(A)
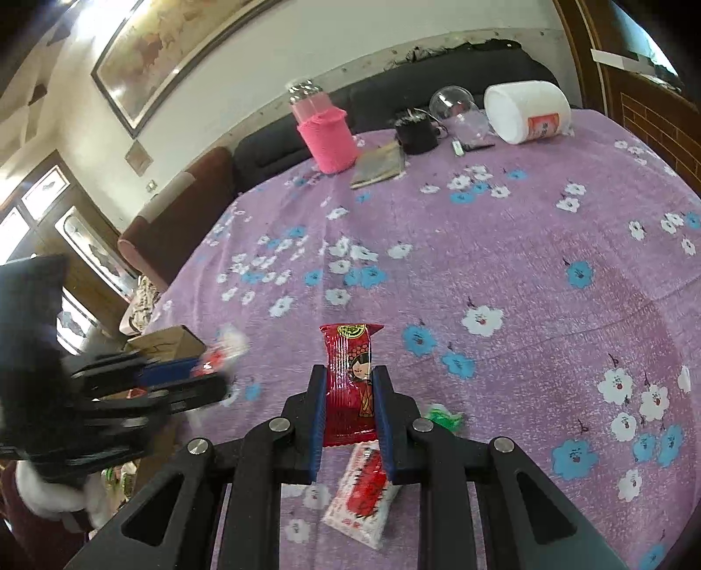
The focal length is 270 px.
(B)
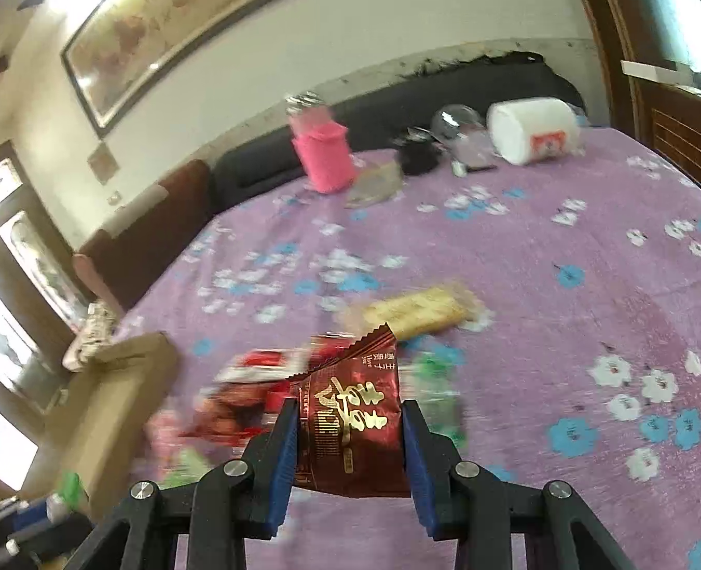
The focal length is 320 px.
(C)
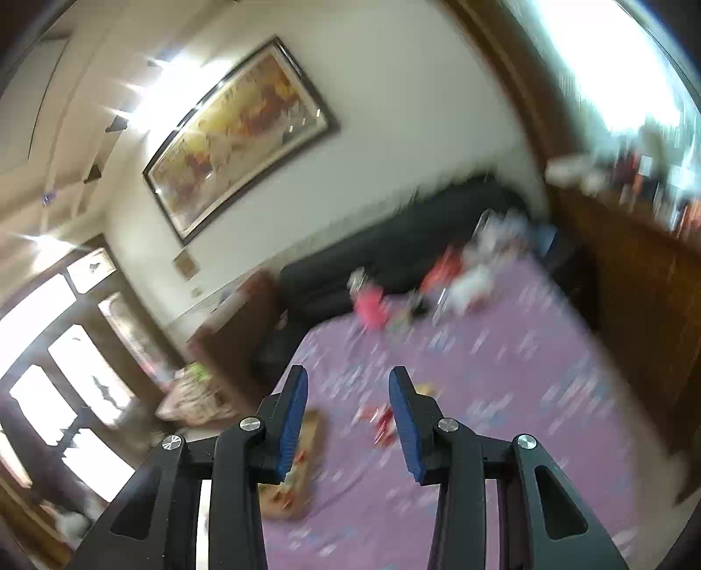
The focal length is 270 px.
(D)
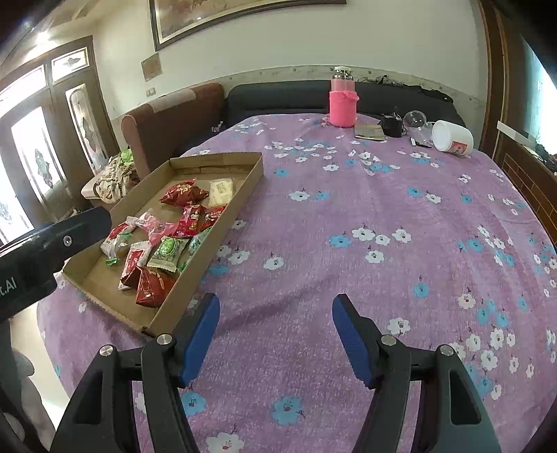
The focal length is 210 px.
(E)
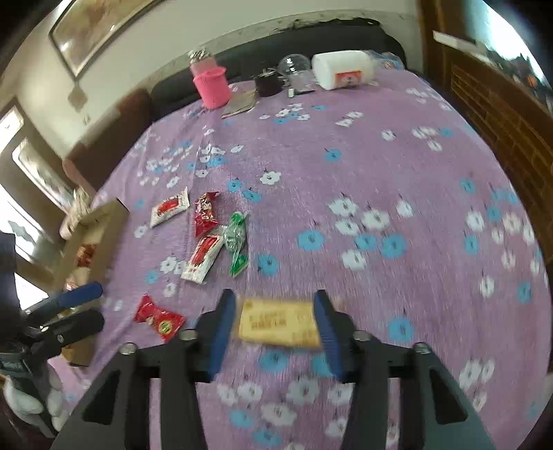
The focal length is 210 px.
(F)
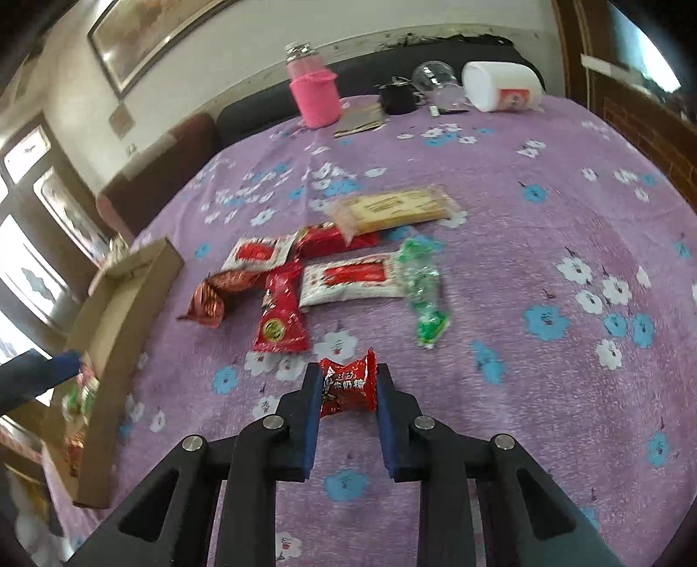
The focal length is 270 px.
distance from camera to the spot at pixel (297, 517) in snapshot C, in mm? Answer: 405 millimeters
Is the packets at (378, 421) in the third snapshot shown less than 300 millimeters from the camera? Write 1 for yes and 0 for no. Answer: 0
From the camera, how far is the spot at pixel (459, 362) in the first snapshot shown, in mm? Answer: 148 millimeters
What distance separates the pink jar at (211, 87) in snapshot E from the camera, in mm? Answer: 416 millimeters
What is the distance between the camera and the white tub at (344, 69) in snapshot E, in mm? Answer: 294 millimeters
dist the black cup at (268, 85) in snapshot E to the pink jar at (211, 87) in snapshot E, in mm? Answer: 147 millimeters
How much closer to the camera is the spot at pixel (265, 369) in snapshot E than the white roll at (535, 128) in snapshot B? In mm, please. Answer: 163 millimeters
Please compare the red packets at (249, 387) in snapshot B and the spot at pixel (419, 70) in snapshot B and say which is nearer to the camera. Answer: the red packets at (249, 387) in snapshot B
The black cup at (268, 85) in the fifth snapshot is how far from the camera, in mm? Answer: 397 millimeters
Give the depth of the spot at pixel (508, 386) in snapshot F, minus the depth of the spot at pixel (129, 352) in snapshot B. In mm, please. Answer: -214 millimeters
